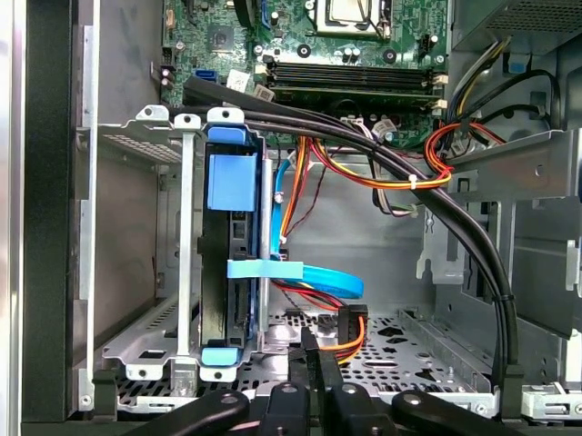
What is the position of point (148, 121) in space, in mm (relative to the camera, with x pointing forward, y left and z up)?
(168, 67, 48)

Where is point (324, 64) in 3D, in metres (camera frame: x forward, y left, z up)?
(0.307, -0.028, 0.136)

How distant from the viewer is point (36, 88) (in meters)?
0.15

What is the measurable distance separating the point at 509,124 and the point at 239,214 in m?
0.28

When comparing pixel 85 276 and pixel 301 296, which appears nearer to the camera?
pixel 85 276

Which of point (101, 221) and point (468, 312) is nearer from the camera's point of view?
point (101, 221)

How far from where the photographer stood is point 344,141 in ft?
0.82

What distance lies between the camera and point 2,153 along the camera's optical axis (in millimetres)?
275

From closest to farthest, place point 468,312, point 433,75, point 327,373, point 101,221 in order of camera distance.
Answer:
point 327,373 < point 101,221 < point 468,312 < point 433,75

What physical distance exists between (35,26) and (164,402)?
0.555 feet

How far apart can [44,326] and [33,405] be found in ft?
0.11

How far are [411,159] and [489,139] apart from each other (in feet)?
0.21

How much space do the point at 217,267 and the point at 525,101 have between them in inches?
12.55

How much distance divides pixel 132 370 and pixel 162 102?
213mm

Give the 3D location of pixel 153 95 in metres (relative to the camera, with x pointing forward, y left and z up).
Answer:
(0.290, 0.112, 0.103)

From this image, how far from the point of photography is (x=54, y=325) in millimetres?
151

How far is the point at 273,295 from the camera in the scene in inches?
12.73

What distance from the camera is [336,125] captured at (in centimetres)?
25.0

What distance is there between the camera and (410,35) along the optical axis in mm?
310

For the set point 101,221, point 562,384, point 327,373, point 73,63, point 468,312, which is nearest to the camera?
point 327,373

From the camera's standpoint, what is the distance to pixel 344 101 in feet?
0.92

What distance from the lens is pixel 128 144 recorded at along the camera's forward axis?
0.22 metres

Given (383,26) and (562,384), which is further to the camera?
(383,26)
